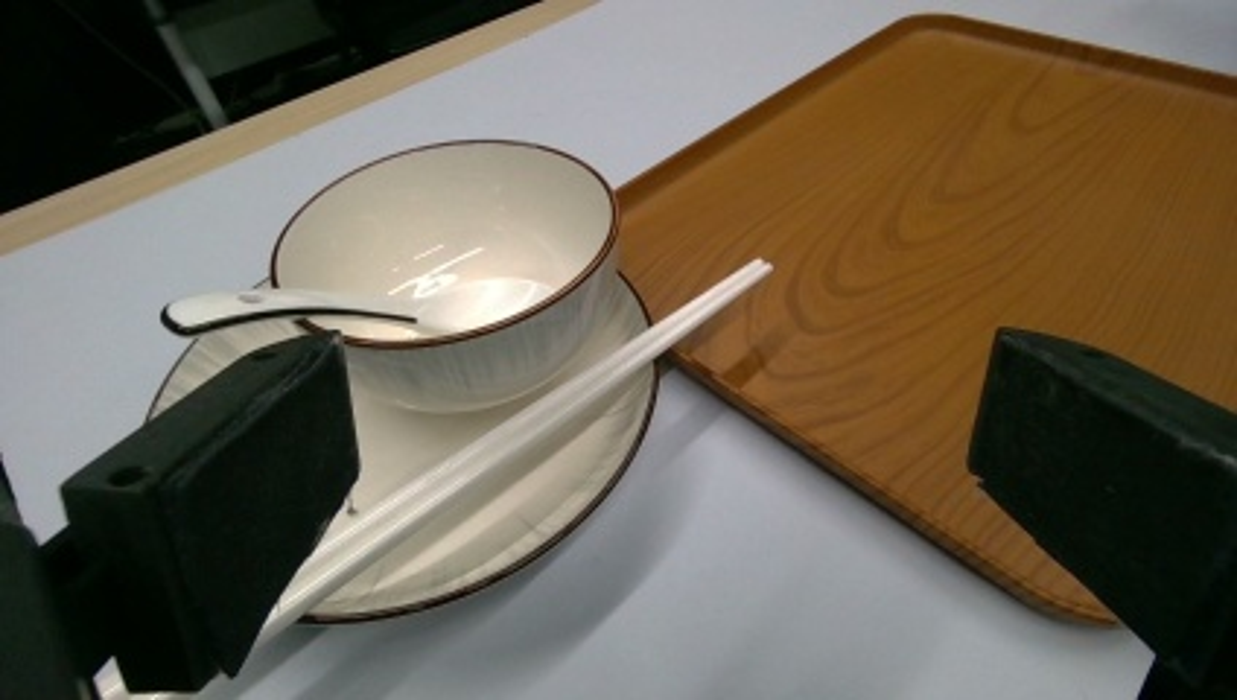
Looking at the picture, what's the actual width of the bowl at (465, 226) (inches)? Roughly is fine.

4 inches.

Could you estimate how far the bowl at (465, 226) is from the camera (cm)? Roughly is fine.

26 centimetres.

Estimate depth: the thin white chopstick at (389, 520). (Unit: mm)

195 millimetres.

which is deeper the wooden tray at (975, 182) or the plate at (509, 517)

The wooden tray.

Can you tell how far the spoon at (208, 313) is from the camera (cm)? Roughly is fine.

17 centimetres.

